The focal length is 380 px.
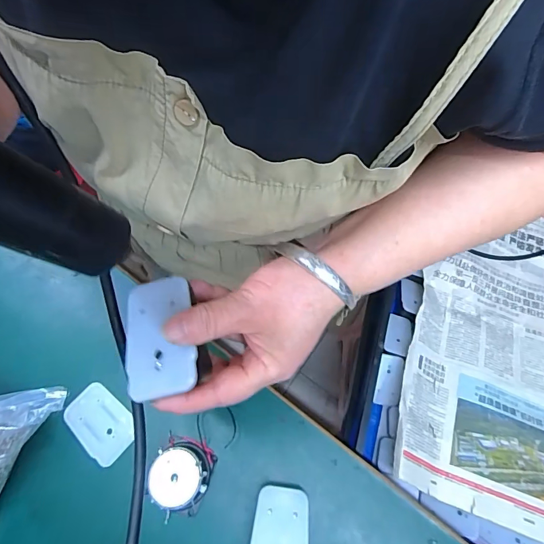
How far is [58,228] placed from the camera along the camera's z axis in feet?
0.55

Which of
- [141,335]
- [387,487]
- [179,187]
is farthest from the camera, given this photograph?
[387,487]

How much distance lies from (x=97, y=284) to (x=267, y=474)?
0.885ft

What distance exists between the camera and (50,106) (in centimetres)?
19.5

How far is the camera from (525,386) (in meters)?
0.56

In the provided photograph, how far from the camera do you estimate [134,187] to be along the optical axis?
0.23 metres

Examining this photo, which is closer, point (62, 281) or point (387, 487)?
point (387, 487)

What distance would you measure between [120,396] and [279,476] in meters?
0.17

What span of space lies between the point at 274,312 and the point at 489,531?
18.80 inches

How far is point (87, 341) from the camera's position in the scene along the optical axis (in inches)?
16.69

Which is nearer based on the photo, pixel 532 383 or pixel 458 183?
pixel 458 183

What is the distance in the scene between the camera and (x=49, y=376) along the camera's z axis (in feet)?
1.34

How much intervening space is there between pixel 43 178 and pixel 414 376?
512mm

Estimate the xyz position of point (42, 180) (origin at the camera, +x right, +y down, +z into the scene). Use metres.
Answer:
(-0.096, -0.039, 0.160)

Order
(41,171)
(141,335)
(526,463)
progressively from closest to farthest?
(41,171), (141,335), (526,463)

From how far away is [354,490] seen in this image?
1.195ft

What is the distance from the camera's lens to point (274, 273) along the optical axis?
22.6 cm

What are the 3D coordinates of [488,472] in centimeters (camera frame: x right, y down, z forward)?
(27.6, 25.2, 50.9)

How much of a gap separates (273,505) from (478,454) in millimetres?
324

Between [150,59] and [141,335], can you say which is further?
[141,335]

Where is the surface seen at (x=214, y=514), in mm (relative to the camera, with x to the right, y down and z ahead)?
(-50, 210, 362)

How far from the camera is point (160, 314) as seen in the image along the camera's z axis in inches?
9.63
